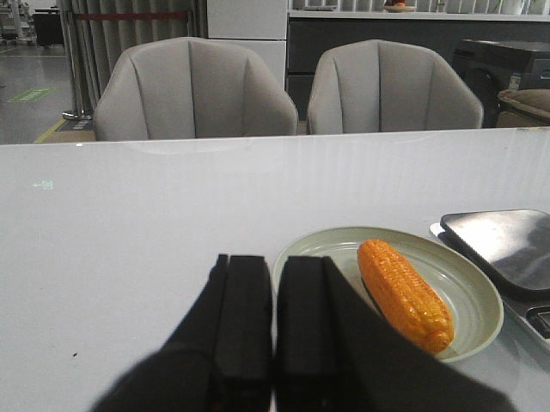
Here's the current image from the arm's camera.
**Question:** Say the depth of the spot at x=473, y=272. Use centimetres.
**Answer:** Around 39.8cm.

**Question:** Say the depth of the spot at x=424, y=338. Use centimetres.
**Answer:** Around 31.6cm.

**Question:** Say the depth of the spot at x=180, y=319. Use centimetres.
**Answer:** Around 37.3cm.

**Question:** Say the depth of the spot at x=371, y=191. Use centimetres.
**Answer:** Around 63.1cm.

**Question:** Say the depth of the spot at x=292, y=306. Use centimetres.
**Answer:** Around 9.2cm.

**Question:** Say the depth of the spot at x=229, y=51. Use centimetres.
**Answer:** Around 111.7cm.

